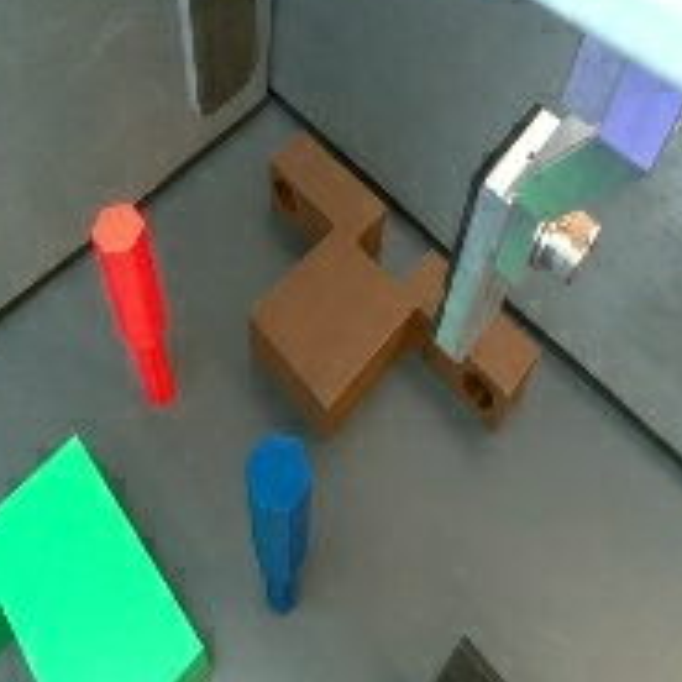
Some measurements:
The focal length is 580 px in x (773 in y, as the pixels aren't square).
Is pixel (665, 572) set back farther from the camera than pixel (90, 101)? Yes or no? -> no
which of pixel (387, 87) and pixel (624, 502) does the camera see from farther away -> Pixel (387, 87).
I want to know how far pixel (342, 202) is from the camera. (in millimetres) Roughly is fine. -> Its depth is about 347 mm.
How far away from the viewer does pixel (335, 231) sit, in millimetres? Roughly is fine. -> Looks like 337 mm.
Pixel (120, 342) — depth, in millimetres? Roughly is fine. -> I'd estimate 328 mm.
